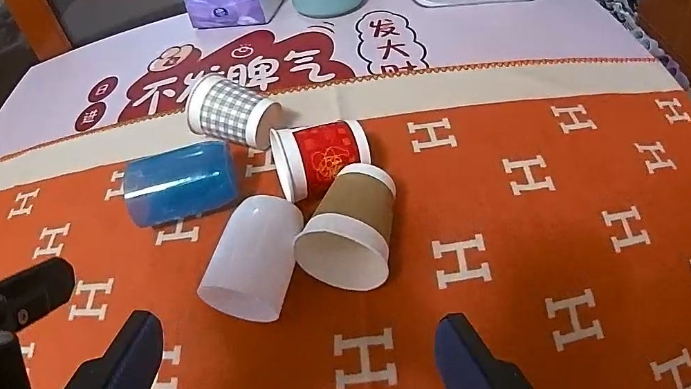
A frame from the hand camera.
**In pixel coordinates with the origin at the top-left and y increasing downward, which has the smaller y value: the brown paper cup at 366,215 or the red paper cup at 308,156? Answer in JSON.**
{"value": "the red paper cup"}

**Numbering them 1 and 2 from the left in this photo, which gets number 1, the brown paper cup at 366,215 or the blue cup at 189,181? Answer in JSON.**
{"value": "the blue cup"}

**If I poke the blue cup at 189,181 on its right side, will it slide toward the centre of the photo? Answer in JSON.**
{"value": "no"}

